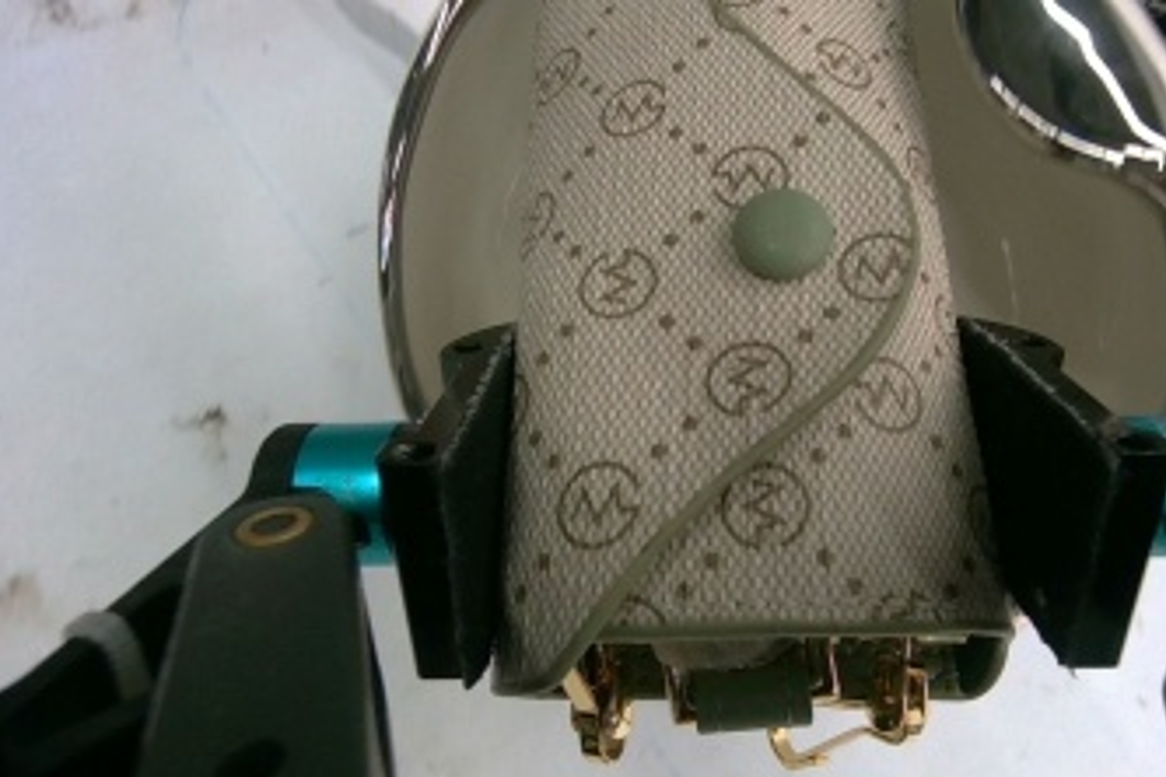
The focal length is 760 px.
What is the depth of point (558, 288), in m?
0.097
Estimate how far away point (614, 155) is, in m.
0.101
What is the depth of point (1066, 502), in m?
0.081
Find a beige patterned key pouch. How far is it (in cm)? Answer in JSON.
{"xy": [747, 488], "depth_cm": 8.8}
